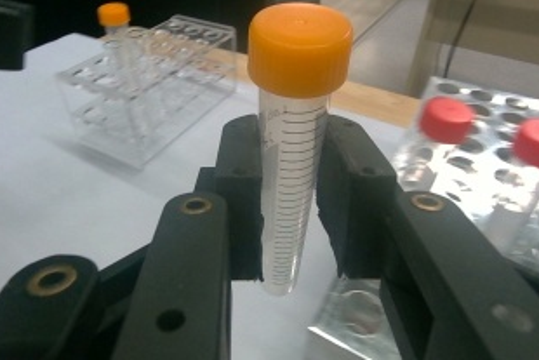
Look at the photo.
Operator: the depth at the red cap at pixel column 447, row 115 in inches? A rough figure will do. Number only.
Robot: 6
